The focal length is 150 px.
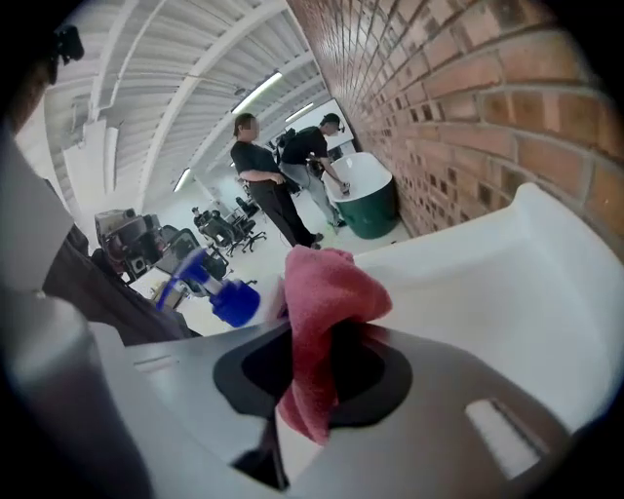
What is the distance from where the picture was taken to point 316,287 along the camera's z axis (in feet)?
0.295

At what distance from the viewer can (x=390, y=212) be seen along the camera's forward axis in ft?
4.062

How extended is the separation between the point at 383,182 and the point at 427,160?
2.330 feet

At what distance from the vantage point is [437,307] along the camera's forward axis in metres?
0.118

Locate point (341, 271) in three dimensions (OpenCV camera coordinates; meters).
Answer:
(0.018, 0.016, 0.095)

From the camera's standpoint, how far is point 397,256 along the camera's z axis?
0.183 m

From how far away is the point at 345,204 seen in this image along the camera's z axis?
1201 mm

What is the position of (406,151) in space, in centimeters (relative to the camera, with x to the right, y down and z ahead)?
(44.5, -46.4, 57.9)

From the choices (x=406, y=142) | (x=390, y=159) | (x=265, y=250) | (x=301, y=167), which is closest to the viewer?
(x=406, y=142)

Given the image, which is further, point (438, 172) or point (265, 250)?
point (265, 250)

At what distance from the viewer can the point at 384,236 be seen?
140.7 cm

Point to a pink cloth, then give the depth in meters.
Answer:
[326,293], 0.084 meters

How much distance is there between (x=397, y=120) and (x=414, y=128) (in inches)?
6.70

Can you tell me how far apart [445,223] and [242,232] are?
3246 mm

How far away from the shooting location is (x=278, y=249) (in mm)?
2378

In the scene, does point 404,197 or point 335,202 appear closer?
point 404,197

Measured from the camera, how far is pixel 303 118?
2.439 meters

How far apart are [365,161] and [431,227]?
136.9 centimetres
